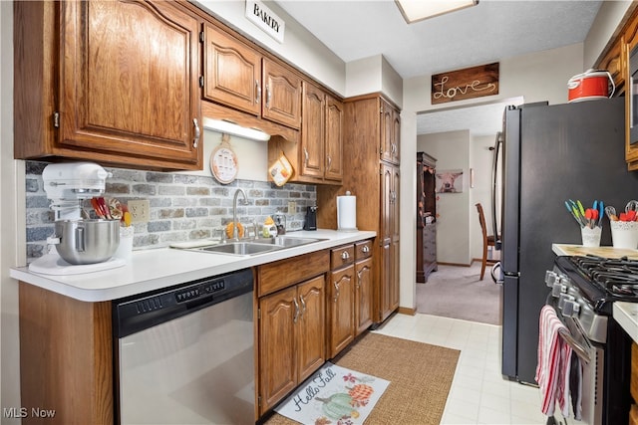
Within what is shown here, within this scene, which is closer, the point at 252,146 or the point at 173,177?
the point at 173,177

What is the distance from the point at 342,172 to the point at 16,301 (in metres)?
2.44

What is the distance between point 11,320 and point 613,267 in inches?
93.0

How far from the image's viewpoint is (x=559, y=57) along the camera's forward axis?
2.75 m

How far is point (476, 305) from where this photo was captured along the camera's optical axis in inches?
148

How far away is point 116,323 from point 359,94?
266 cm

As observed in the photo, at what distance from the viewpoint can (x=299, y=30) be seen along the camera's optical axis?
2393 mm

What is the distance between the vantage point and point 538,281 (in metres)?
2.03

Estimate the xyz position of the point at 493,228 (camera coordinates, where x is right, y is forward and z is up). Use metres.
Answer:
(1.34, 2.44, -0.12)

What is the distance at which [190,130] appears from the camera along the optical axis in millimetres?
1629

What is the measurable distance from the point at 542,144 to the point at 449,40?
4.04ft

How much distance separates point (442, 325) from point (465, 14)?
268 centimetres

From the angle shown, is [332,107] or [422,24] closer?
[422,24]

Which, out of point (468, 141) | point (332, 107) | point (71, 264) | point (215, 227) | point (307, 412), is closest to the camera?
point (71, 264)

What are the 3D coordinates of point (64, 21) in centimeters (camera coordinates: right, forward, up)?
(-91, 114, 68)

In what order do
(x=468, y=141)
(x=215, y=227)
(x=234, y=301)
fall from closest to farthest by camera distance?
(x=234, y=301)
(x=215, y=227)
(x=468, y=141)

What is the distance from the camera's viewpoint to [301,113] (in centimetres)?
249

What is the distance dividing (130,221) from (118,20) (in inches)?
33.0

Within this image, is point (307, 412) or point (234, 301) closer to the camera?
point (234, 301)

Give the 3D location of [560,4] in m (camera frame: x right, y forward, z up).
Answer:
(1.65, 2.18, 1.42)

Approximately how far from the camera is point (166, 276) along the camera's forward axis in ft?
3.72

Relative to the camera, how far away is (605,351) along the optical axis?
937 millimetres

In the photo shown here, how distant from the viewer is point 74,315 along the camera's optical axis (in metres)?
1.03
